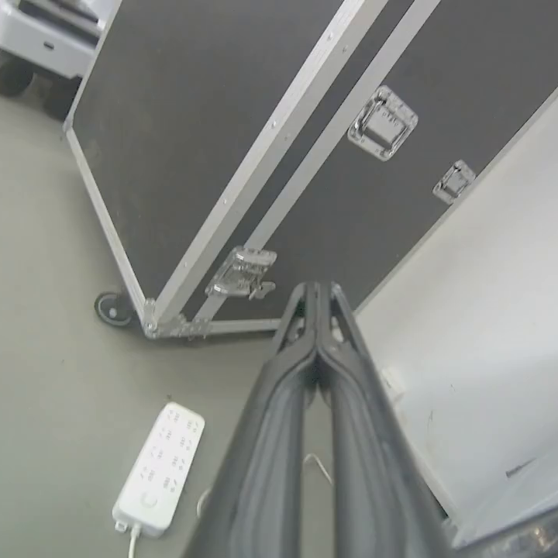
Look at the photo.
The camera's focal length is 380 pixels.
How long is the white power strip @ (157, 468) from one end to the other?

25.6 centimeters

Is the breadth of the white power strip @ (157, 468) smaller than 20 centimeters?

Yes

